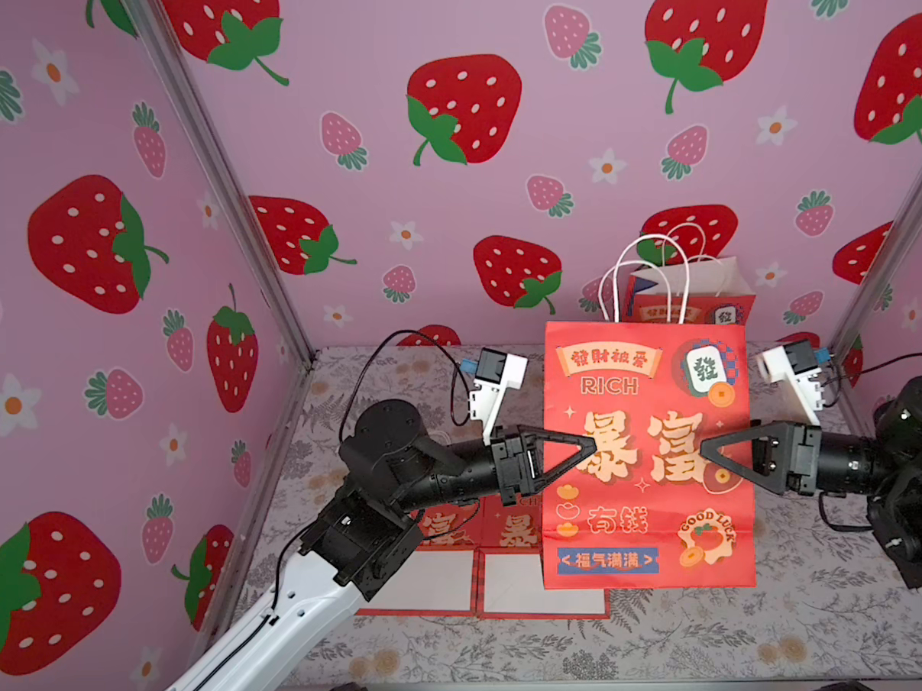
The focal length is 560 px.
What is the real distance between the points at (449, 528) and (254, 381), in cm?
48.3
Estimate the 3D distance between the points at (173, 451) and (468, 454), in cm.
56.9
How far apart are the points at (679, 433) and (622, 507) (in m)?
0.10
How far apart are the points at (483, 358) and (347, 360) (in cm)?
79.9
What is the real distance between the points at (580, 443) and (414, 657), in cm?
49.8
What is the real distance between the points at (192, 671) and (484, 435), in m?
0.29
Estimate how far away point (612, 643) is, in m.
0.85
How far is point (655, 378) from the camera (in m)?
0.57
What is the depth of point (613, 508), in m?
0.55
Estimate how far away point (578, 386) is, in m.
0.56
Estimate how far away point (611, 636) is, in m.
0.86
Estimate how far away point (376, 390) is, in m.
1.18
